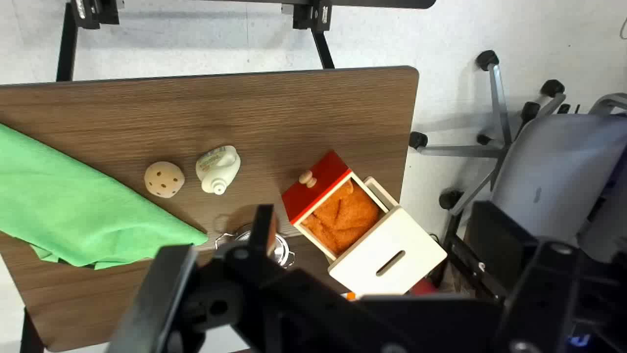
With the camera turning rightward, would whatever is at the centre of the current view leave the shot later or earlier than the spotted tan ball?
later
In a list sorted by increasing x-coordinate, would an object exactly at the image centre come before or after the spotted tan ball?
after
